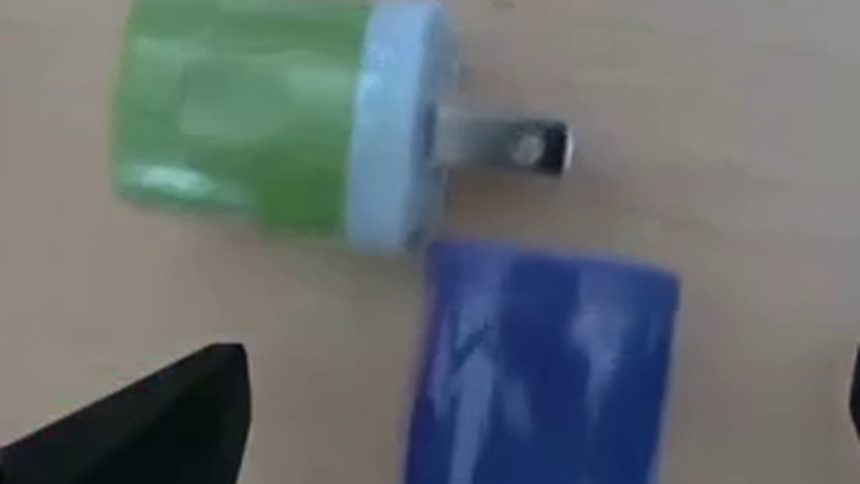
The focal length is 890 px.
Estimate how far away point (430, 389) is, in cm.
9.4
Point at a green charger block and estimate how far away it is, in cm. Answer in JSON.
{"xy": [292, 127], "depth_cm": 9.4}
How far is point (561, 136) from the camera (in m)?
0.105
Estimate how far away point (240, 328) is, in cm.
12.4
